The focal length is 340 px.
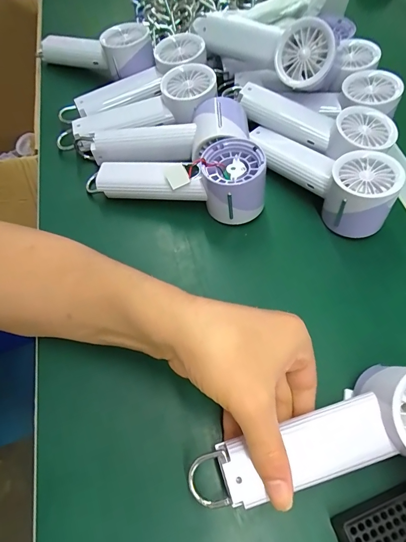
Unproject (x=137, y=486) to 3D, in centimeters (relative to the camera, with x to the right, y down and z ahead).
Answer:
(-4.9, 16.1, 25.1)

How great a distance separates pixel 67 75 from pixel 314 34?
1.126ft

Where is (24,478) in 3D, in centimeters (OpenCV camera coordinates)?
(-19.3, 22.5, 36.4)

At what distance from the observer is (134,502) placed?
0.807ft

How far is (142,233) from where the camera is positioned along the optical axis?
37.8cm

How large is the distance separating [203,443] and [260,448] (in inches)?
2.89

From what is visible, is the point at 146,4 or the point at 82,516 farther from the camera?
the point at 146,4

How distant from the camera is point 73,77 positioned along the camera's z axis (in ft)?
1.587

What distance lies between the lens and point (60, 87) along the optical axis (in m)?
0.469

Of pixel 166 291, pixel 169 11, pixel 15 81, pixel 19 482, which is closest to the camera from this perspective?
pixel 166 291

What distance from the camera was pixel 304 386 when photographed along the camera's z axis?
243mm

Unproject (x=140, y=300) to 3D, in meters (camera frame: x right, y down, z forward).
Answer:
(-0.040, 0.019, 0.217)

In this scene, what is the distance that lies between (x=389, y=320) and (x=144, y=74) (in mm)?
401

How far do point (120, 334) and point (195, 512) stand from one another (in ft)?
0.455

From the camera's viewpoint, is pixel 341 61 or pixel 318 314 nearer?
pixel 318 314

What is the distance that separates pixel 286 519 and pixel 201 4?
59.1cm

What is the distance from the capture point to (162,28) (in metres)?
0.462

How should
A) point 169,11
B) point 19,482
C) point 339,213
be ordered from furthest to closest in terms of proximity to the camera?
point 169,11 → point 19,482 → point 339,213

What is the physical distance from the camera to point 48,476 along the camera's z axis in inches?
9.98

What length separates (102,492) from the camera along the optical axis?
0.250m

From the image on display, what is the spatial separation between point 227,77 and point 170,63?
0.097 metres

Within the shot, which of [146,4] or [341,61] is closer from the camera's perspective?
[341,61]

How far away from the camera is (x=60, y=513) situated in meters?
0.243
